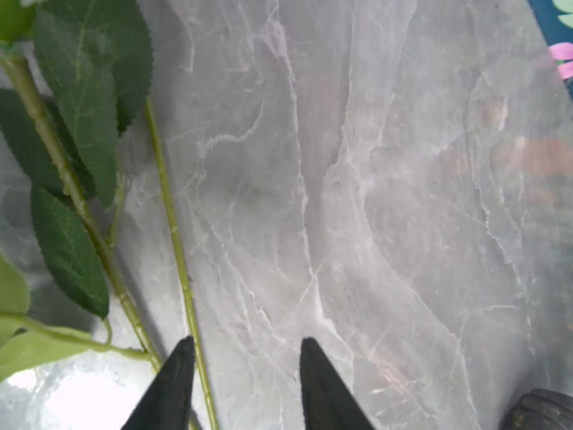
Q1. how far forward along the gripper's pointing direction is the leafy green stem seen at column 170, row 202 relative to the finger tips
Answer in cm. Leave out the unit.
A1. 5.0

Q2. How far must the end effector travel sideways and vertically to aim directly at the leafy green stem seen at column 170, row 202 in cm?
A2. left: 3.8, then up: 2.8

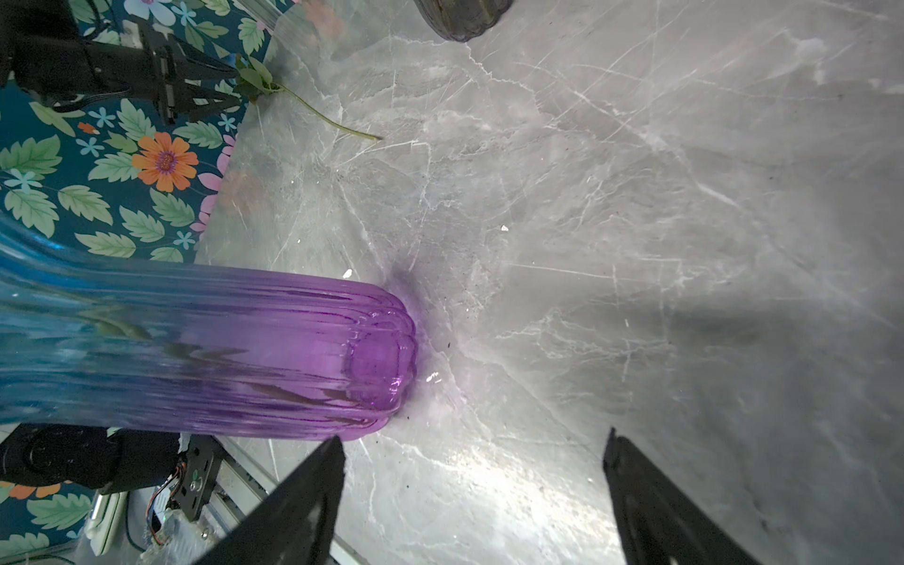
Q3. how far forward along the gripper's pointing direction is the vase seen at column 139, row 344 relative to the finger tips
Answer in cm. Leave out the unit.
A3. 5.5

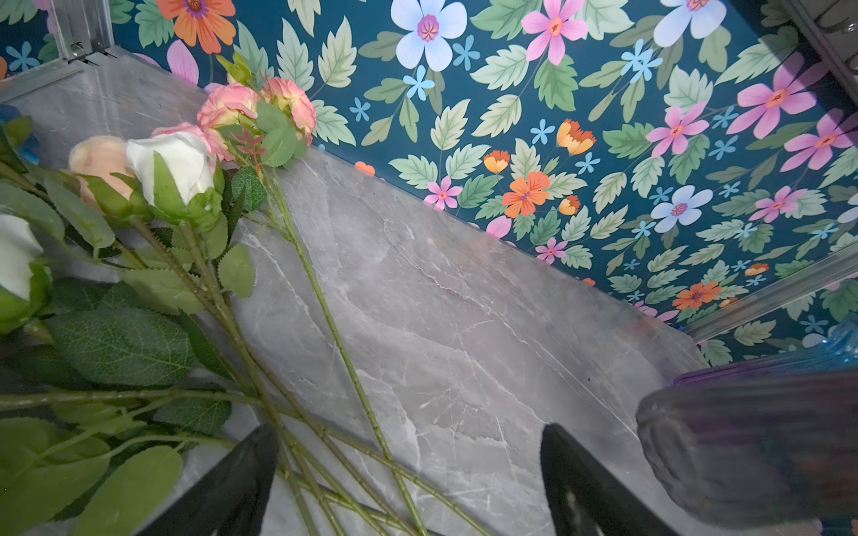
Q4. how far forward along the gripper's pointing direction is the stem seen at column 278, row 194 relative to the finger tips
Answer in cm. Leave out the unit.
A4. 23.7

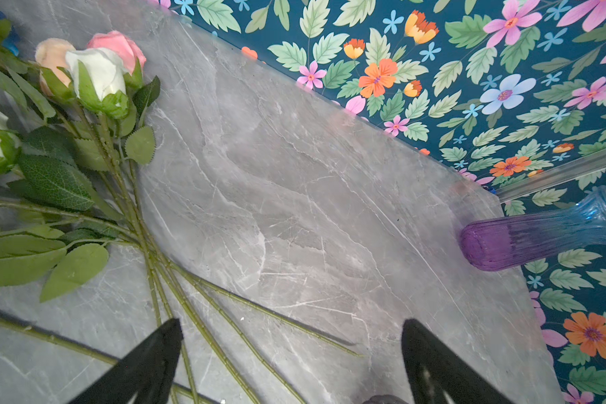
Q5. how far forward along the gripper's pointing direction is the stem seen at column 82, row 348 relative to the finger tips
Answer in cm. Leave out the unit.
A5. 6.2

